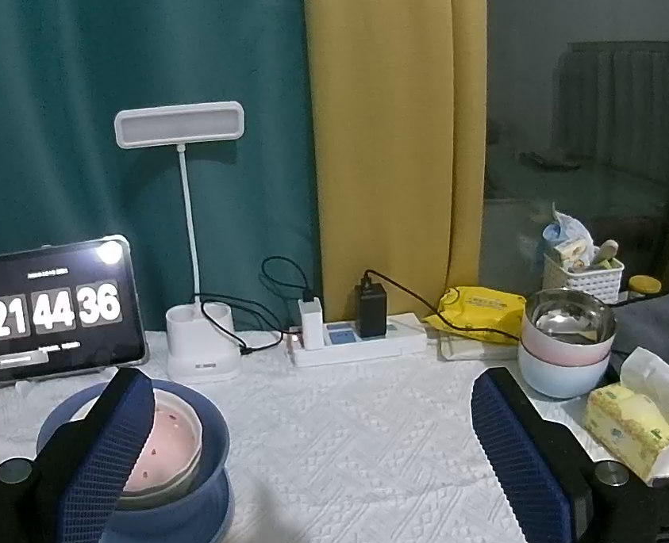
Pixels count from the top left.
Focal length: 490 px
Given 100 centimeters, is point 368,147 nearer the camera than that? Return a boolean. True
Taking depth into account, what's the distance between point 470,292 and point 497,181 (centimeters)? 38.6
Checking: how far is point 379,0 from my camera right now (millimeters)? 513
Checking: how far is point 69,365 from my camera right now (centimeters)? 59.0
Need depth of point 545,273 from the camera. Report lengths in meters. 0.686
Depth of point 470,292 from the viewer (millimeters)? 681
